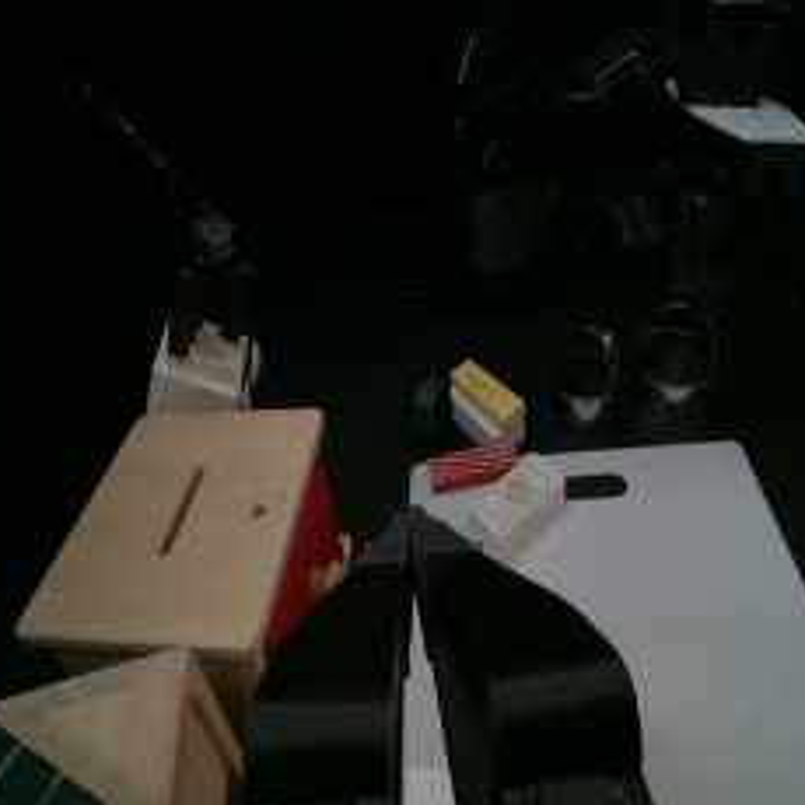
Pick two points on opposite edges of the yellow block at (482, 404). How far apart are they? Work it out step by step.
Physical span ~ 6.2 cm
Edges: (453, 404), (523, 404)
Apparent span = 523 - 453 = 70 px
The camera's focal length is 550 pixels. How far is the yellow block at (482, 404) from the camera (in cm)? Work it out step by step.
Depth = focal length * physical span / apparent span = 550 * 6.2 / 70 = 48.7 cm
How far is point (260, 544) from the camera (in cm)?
31.5
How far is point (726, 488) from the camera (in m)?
0.424
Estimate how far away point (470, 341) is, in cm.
59.1
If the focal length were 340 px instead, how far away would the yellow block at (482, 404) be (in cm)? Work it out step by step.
Depth = focal length * physical span / apparent span = 340 * 6.2 / 70 = 30.1 cm
